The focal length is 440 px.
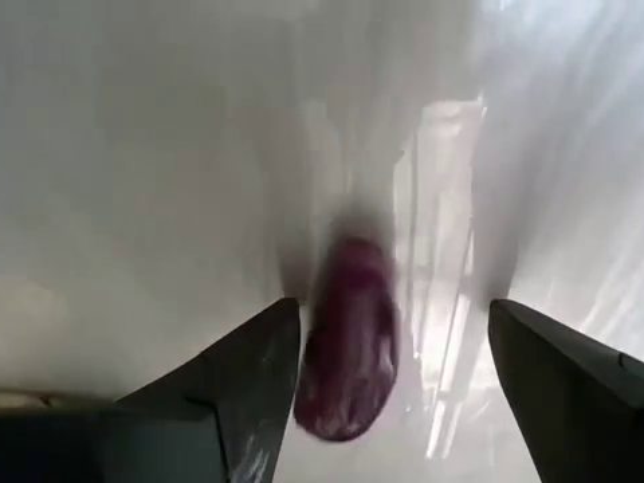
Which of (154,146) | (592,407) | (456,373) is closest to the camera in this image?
(592,407)

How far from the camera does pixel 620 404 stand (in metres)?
0.057

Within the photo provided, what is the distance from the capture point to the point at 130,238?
107 millimetres

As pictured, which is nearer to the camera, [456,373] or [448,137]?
[448,137]

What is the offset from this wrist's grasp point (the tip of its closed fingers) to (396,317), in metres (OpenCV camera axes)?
(0.002, 0.002, 0.012)

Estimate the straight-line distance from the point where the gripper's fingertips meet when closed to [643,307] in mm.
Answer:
69

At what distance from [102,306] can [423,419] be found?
0.378ft

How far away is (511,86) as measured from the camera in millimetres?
75

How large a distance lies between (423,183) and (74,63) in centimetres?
6.8

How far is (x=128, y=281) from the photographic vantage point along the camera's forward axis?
0.117 m

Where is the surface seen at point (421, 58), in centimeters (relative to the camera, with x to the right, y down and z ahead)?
(1.7, -3.1, 7.3)

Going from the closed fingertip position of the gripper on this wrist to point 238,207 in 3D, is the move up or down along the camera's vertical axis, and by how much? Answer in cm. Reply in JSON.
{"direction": "up", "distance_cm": 2.7}

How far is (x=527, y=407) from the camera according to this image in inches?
3.27

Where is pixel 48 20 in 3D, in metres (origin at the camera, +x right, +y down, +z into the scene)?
(-0.045, -0.036, 0.074)

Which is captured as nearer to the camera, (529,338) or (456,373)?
(529,338)

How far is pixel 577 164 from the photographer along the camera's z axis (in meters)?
0.084

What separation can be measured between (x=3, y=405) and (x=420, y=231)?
161 millimetres

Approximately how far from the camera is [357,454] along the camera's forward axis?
0.602 feet

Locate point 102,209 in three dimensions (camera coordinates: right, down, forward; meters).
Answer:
(-0.049, -0.007, 0.101)

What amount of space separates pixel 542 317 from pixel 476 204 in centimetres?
2.8

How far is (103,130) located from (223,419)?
6.0 cm

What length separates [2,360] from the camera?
5.81 inches

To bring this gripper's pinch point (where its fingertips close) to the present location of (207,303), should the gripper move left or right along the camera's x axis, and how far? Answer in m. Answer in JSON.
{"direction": "left", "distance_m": 0.050}

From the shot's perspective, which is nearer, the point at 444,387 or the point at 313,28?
the point at 313,28

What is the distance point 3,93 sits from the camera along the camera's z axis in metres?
0.084

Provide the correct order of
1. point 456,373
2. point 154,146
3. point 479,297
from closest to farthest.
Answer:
point 154,146
point 479,297
point 456,373

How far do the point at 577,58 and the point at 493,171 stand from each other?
25 mm
